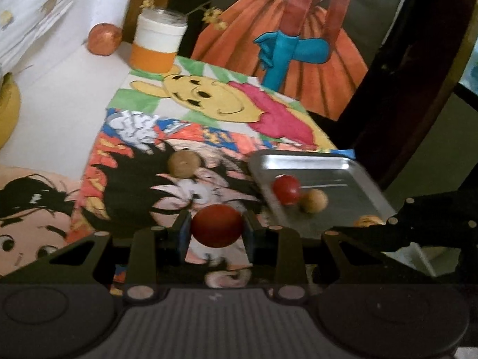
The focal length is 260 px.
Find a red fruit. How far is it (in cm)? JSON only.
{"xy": [216, 227], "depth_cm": 13.9}
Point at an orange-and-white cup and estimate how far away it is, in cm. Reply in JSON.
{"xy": [160, 28], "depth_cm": 36.7}
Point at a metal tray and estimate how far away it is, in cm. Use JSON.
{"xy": [351, 190], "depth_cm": 32.4}
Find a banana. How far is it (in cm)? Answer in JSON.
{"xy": [7, 104], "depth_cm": 18.4}
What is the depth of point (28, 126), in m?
0.214
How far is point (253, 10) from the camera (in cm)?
64.9
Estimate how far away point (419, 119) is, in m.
0.655
